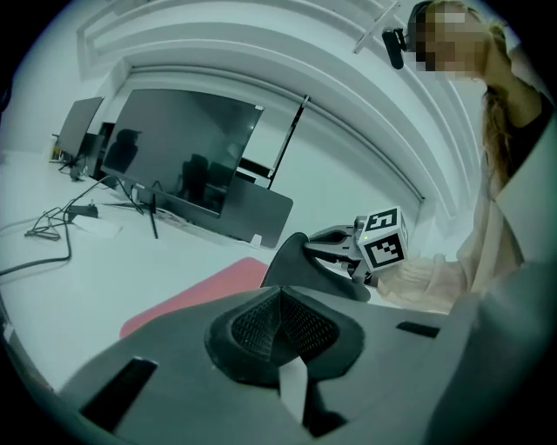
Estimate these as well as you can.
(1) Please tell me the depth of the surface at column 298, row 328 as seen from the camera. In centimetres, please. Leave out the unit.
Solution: 7.9
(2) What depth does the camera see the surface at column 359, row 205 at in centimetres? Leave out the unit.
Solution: 96.3
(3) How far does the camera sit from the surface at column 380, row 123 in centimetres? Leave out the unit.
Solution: 68.1
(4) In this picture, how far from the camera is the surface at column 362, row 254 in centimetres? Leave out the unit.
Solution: 18.0
